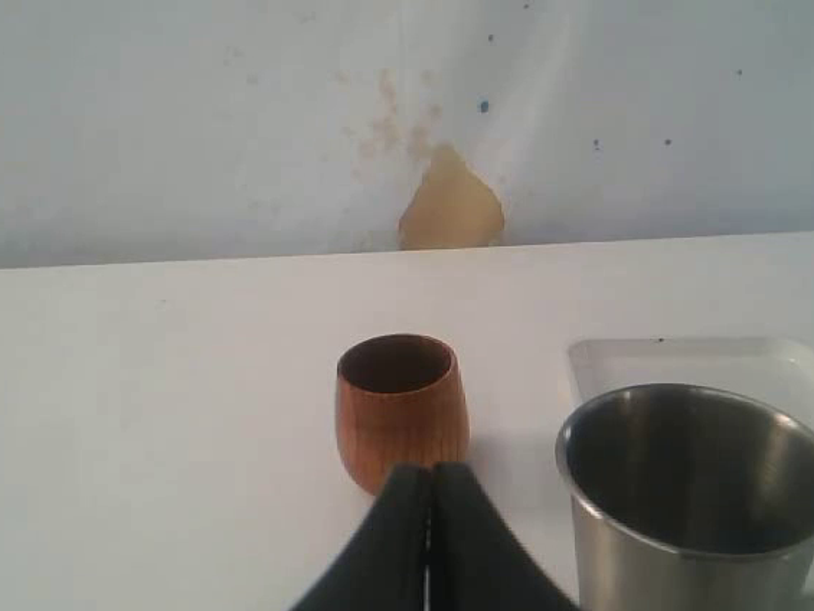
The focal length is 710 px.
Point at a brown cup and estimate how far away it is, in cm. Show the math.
Position in the image: (401, 411)
Opposite edges: (337, 421), (465, 403)
Size in the image = sqrt((465 - 337)^2 + (421 - 403)^2) = 129 px
Real size: about 6.9 cm
Distance from the camera = focal length * real size / size in the image = 710 * 6.9 / 129 = 38.0 cm
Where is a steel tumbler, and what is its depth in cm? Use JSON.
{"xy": [700, 532], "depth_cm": 32.6}
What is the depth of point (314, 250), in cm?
74.7
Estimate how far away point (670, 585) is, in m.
0.241
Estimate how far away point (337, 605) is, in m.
0.074
